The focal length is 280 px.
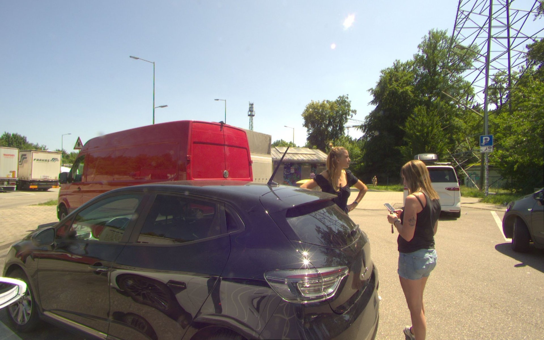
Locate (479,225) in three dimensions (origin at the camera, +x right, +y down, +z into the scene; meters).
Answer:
(6.41, 1.50, 8.61)

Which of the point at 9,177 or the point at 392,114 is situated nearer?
the point at 9,177

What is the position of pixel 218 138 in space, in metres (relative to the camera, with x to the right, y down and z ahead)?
(-1.05, -0.68, 5.44)

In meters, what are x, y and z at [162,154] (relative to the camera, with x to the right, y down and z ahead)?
(-2.09, -0.38, 5.29)

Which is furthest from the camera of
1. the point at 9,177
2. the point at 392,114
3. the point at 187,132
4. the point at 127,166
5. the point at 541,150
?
the point at 392,114

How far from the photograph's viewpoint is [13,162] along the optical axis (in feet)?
82.7

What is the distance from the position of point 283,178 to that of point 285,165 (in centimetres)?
128

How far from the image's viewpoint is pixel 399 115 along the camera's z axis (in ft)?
159

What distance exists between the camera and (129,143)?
19.9 ft

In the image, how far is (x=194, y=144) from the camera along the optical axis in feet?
16.5

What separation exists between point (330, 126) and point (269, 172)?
2224 inches

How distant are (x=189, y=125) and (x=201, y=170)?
83 cm

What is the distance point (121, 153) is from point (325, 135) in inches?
2458

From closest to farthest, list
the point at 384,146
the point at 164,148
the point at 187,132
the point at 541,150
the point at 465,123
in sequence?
the point at 187,132 → the point at 164,148 → the point at 541,150 → the point at 384,146 → the point at 465,123

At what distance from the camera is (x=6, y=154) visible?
81.5 ft

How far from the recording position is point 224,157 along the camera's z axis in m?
5.54

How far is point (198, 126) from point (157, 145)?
101 cm

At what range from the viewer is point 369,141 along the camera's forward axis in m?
55.3

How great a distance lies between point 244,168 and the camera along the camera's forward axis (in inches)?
237

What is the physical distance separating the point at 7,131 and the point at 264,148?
3359 inches

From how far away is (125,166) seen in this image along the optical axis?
6.08 meters

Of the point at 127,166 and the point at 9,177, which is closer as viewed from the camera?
the point at 127,166

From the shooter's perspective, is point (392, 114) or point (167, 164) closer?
point (167, 164)
